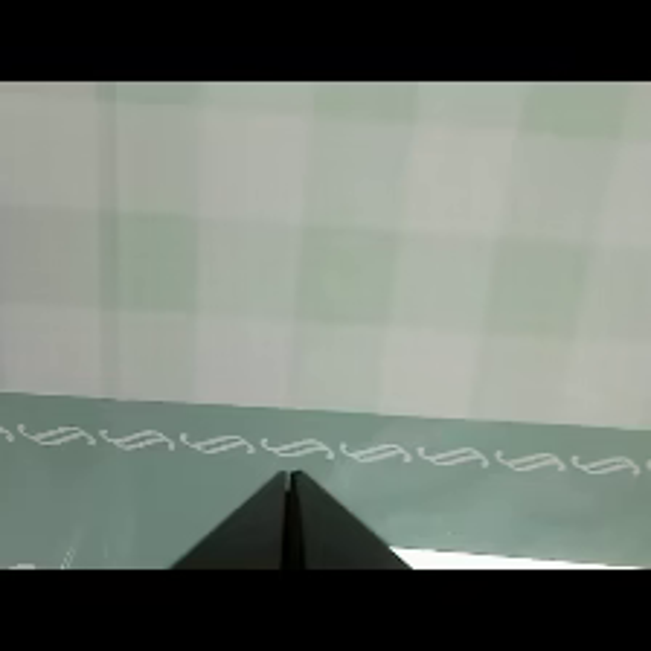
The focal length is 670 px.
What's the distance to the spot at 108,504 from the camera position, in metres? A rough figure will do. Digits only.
0.32
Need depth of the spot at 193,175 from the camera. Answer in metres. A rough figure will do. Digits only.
0.27
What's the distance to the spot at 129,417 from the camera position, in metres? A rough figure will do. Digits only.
0.30
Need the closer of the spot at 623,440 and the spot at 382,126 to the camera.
spot at 382,126
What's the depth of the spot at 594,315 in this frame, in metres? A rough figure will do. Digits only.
0.29
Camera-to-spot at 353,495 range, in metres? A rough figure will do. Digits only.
0.32
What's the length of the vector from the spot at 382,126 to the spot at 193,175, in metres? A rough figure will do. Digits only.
0.08
